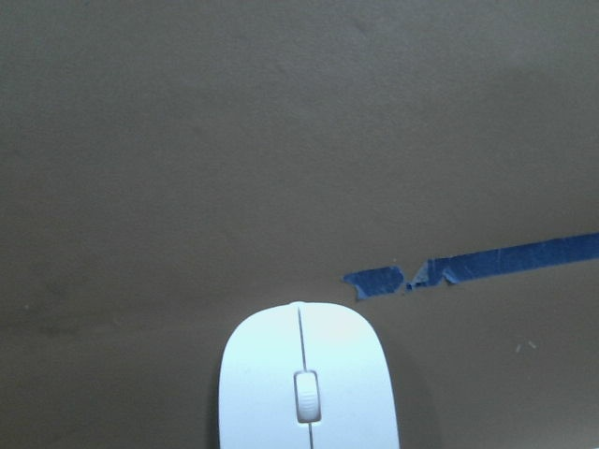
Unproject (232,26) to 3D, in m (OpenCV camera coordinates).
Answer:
(-0.023, -0.069, 0.150)

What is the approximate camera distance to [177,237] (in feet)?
0.499

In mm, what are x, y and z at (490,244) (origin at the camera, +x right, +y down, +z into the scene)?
(71, 7, 161)

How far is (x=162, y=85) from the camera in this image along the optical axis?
149 mm

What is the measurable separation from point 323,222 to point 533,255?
8.1 cm

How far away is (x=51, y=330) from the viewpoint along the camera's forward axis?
0.150m

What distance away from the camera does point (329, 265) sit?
157mm

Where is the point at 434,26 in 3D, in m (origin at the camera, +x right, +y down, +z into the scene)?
(0.048, -0.072, 0.156)

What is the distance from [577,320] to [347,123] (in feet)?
0.379

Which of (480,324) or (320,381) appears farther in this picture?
(480,324)

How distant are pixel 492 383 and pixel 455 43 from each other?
127mm

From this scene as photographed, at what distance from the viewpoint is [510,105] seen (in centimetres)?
15.9

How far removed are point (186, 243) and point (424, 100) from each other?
0.099 meters

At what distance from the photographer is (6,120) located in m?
0.146

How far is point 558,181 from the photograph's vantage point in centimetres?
16.2

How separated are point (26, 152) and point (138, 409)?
0.318 ft

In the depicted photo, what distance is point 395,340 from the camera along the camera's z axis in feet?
0.527

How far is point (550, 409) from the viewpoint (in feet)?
0.547

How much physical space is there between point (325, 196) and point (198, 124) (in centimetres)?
5.1
